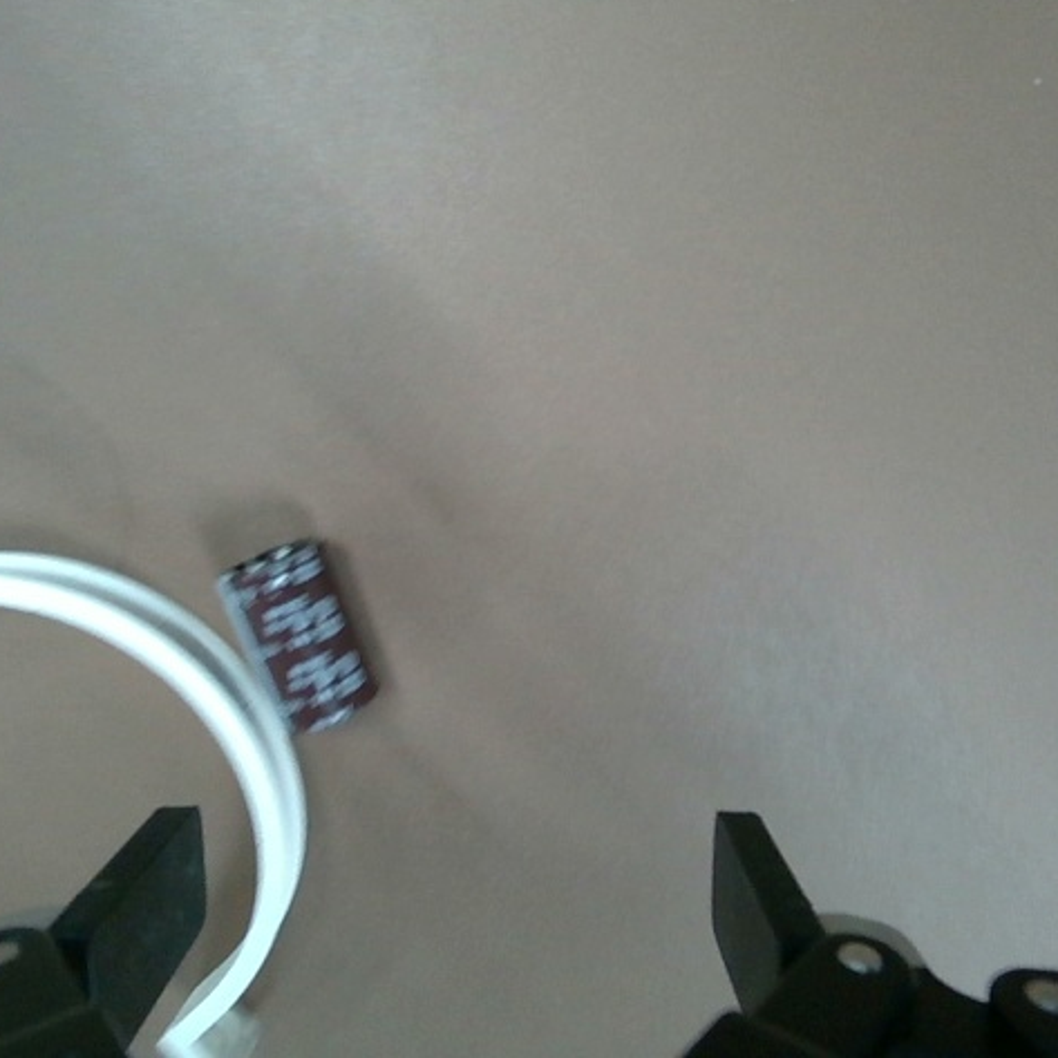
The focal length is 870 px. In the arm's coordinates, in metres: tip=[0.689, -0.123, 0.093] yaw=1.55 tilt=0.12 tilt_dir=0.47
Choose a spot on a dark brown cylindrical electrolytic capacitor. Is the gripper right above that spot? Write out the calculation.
Dark brown cylindrical electrolytic capacitor: pixel (285, 600)
Where the gripper would land: (459, 678)
Gap right in the picture: about -0.043 m
Gap up in the picture: about 0.033 m
Picture right, in the arm's axes = (cos(yaw), sin(yaw)) = (cos(1.55), sin(1.55)) = (0.021, 1.000)
Picture up, in the arm's axes = (-sin(yaw), cos(yaw)) = (-1.000, 0.021)
Move = gap right * picture right + gap up * picture up = -0.043 * (0.021, 1.000) + 0.033 * (-1.000, 0.021) = (-0.034, -0.042) m
New position = tip + move = (0.689, -0.123) + (-0.034, -0.042) = (0.655, -0.165) m
Length of the move = sqrt((-0.034)^2 + (-0.042)^2) = 0.054 m
Lined up (within 0.02 m)? 0.054 >= 0.02, so no
